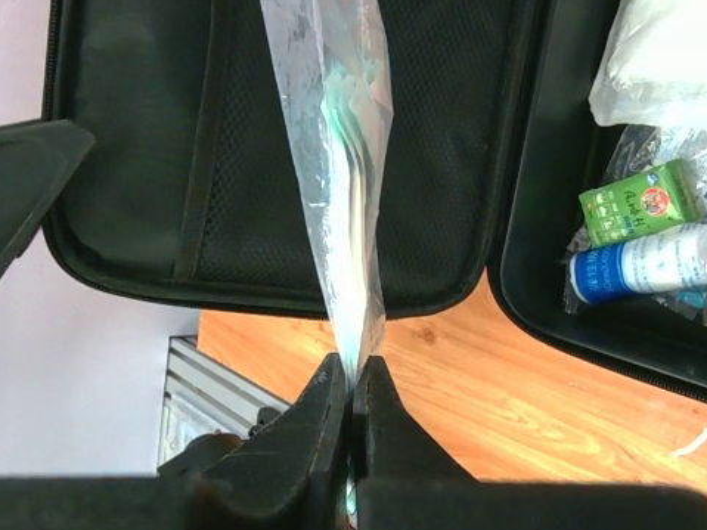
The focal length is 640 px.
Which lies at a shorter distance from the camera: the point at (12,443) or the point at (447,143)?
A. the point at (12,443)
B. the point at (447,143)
B
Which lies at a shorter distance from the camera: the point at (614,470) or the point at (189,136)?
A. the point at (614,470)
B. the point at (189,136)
B
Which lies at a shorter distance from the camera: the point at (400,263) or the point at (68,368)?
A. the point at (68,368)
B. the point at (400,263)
B
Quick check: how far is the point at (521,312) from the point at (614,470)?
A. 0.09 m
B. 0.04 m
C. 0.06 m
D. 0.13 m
D
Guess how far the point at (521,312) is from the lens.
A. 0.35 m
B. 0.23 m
A
